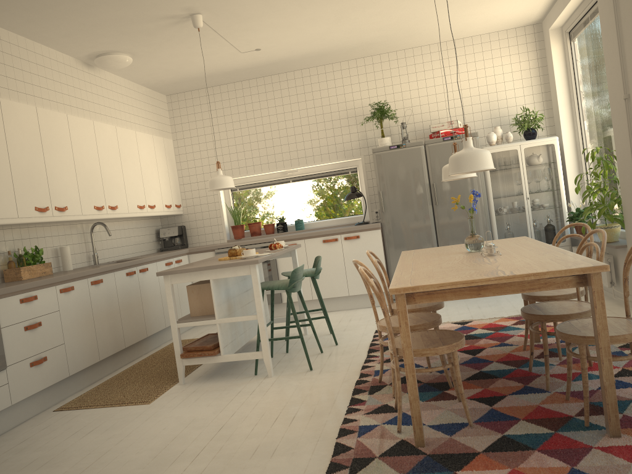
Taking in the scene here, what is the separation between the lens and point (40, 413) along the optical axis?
12.7 ft

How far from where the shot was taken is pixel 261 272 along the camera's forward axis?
5.22 metres

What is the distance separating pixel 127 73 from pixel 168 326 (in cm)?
275

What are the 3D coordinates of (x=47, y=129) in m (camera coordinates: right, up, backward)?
(-2.27, 0.88, -4.62)

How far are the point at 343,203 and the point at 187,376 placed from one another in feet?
10.6

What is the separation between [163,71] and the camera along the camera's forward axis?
596 centimetres

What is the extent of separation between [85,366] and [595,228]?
433 centimetres

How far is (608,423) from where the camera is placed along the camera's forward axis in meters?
2.32

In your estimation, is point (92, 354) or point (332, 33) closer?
point (92, 354)

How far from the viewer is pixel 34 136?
14.6ft

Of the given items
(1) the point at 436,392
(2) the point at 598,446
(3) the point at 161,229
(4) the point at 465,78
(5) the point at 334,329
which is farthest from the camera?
(3) the point at 161,229

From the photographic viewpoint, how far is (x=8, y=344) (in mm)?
3606

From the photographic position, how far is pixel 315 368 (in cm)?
403

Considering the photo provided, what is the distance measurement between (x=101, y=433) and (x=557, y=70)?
5.54 meters

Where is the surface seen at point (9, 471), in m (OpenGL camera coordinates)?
(-1.62, -1.26, -2.90)

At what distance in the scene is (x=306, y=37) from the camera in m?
5.49

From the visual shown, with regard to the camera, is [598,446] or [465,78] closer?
[598,446]

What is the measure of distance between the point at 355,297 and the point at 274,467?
3753 mm

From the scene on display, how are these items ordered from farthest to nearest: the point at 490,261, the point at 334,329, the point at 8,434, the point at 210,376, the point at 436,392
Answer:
the point at 334,329, the point at 210,376, the point at 8,434, the point at 436,392, the point at 490,261

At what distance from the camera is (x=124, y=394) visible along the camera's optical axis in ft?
13.2

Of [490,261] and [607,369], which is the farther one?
[490,261]

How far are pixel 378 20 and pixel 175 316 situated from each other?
337cm

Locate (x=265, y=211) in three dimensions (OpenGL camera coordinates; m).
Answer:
(-0.65, 0.28, -7.03)
